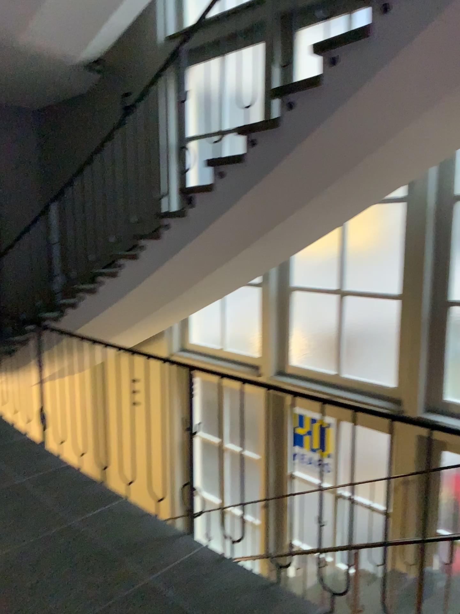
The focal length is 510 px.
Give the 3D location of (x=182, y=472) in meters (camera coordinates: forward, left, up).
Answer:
(2.65, 0.24, -0.90)

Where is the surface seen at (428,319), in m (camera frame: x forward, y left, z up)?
(4.21, -1.65, -0.16)

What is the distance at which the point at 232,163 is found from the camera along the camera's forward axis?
128 inches

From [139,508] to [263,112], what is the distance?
2.40 metres

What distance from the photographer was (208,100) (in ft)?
10.8

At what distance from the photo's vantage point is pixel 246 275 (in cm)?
452

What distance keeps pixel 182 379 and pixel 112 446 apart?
87cm

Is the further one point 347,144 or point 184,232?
point 184,232

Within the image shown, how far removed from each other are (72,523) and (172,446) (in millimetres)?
733

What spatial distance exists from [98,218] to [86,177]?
372 mm

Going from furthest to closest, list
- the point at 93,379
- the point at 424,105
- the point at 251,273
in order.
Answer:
the point at 251,273
the point at 93,379
the point at 424,105

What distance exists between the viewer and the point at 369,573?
9.64ft

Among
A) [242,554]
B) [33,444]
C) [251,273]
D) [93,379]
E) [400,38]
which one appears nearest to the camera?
[400,38]

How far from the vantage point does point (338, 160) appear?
3012 mm

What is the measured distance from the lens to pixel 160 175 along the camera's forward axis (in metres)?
3.66

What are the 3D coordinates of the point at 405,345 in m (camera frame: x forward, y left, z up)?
(4.48, -1.55, -0.40)

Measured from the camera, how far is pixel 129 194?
156 inches

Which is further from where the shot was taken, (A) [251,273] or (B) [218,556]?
(A) [251,273]

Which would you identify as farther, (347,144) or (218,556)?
(347,144)

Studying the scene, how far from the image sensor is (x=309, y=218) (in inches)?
141

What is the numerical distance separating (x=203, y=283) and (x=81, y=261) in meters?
1.11

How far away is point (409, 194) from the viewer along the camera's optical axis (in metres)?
4.36

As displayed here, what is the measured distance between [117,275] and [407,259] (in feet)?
8.15
